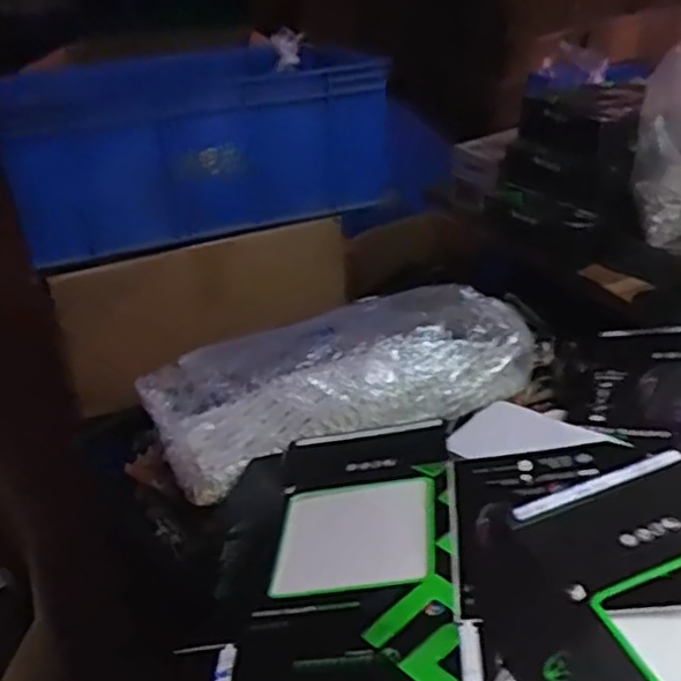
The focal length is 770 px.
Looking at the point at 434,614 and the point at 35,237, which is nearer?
the point at 434,614

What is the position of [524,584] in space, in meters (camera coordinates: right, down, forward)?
(0.125, 0.166, 0.516)

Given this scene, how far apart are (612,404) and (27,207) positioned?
0.647 meters

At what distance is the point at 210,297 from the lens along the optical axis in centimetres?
114.9

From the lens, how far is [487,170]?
42.62 inches

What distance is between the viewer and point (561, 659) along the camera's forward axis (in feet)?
1.536

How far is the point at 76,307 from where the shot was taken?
3.412 ft

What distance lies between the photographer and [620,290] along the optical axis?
0.925m

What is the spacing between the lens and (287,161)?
107.6 centimetres

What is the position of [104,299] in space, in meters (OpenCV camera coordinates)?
(-0.318, -0.055, 1.032)

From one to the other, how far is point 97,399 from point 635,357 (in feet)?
2.646

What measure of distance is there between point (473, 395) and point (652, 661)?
377 mm

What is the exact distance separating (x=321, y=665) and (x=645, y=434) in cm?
34.9

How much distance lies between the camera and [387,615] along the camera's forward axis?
0.524 meters

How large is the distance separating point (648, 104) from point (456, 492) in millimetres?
573

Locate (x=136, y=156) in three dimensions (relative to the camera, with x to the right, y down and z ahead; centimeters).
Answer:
(-26.1, -23.5, 99.0)

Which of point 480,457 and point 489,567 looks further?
point 480,457

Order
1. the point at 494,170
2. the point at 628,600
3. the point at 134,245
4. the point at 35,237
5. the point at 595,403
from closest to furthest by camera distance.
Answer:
1. the point at 628,600
2. the point at 595,403
3. the point at 35,237
4. the point at 134,245
5. the point at 494,170

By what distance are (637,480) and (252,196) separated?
0.665 m

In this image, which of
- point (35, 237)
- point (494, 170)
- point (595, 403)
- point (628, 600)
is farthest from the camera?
point (494, 170)

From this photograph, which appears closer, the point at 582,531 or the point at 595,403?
the point at 582,531

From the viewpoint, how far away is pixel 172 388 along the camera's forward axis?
78.0cm

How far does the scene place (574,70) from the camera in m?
2.083
